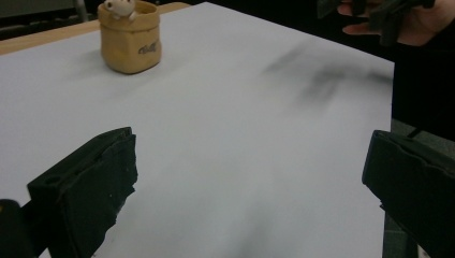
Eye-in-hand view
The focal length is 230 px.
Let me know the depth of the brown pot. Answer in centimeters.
30.4
